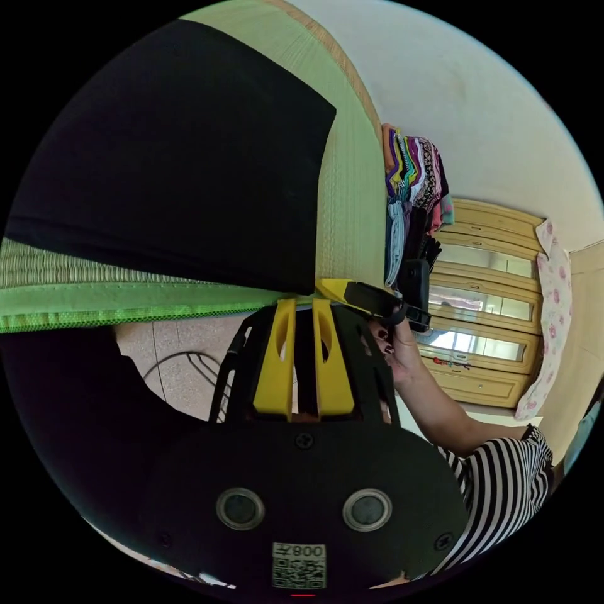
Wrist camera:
> Does pixel [441, 328] fall at a range of less than 100 inches from the camera? Answer yes or no.
yes
> Does pixel [329, 447] fall at a range of less than 3 inches from the camera? Answer yes or no.
yes
> Does pixel [213, 347] fall at a range of less than 12 inches from the camera? Answer yes or no.
no
> Does pixel [336, 376] fall at a range of less than 2 inches from the camera? Answer yes or no.
no
> Does pixel [238, 418] fall at a range of less than 1 inch from the camera? Answer yes or no.
no
> Does pixel [213, 344] fall at a range of less than 10 inches from the camera? Answer yes or no.
no
> what is distance of pixel [283, 387] to the camera
Estimated at 2.7 inches.
